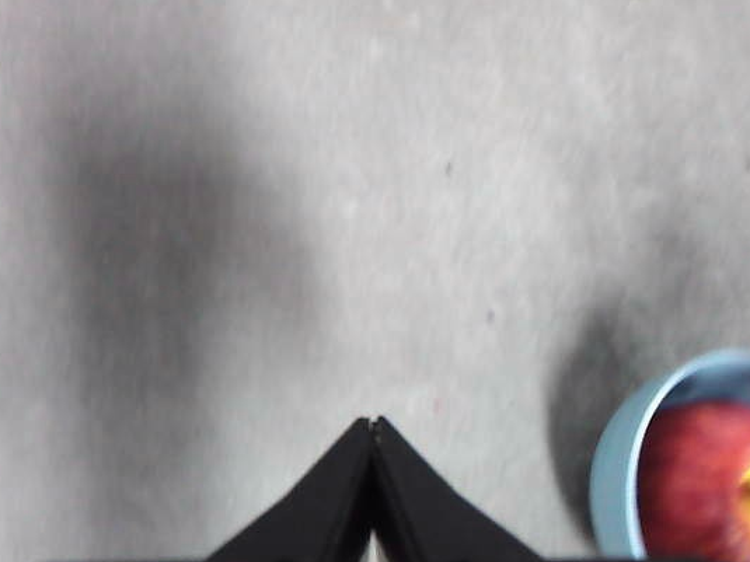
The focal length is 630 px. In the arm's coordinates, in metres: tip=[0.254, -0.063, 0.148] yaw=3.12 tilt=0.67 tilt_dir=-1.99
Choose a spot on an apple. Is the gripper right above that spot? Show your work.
Apple: pixel (722, 480)
Spot straight below the gripper: (271, 469)
Gap right in the image ≈ 0.165 m
Gap up in the image ≈ -0.005 m
Image right, in the arm's axes = (cos(yaw), sin(yaw)) = (cos(3.12), sin(3.12)) = (-1.000, 0.022)
Image up, in the arm's axes = (-sin(yaw), cos(yaw)) = (-0.022, -1.000)
Move = gap right · image right + gap up · image up = 0.165 · (-1.000, 0.022) + (-0.005) · (-0.022, -1.000) = (-0.165, 0.009) m
New position = tip + move = (0.254, -0.063) + (-0.165, 0.009) = (0.089, -0.054) m
Length of the move = √((-0.165)² + 0.009²) = 0.165 m
Lined up (within 0.02 m)? 0.165 ≥ 0.02, so no
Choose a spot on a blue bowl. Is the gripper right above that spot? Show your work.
Blue bowl: pixel (719, 374)
Spot straight below the gripper: (271, 469)
Gap right in the image ≈ 0.181 m
Gap up in the image ≈ 0.038 m
Image right, in the arm's axes = (cos(yaw), sin(yaw)) = (cos(3.12), sin(3.12)) = (-1.000, 0.022)
Image up, in the arm's axes = (-sin(yaw), cos(yaw)) = (-0.022, -1.000)
Move = gap right · image right + gap up · image up = 0.181 · (-1.000, 0.022) + 0.038 · (-0.022, -1.000) = (-0.182, -0.034) m
New position = tip + move = (0.254, -0.063) + (-0.182, -0.034) = (0.072, -0.097) m
Length of the move = √((-0.182)² + (-0.034)²) = 0.185 m
Lined up (within 0.02 m)? 0.185 ≥ 0.02, so no
